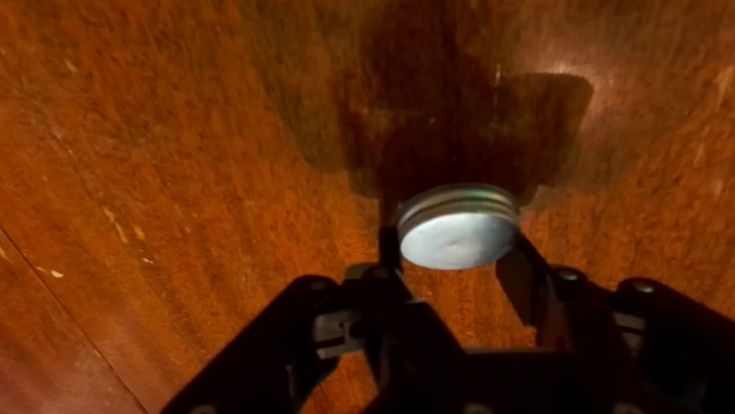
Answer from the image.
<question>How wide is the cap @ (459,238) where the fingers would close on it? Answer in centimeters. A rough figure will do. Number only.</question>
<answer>4</answer>
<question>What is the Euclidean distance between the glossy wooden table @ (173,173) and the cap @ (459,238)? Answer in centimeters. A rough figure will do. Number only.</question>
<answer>11</answer>
